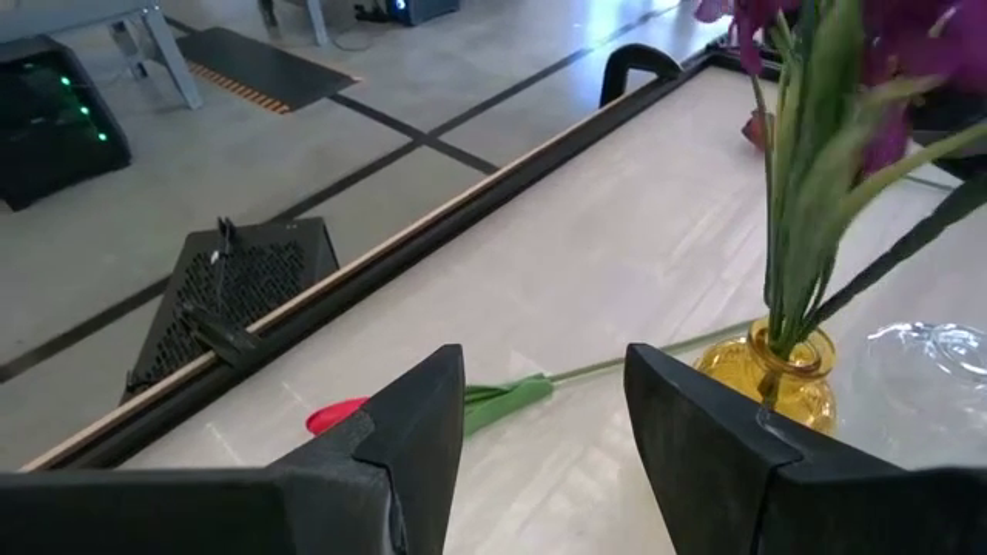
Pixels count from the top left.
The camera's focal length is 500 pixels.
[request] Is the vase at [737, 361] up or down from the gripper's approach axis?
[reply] down
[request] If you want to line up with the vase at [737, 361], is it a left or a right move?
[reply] right
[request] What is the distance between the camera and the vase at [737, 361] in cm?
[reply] 22.6 cm
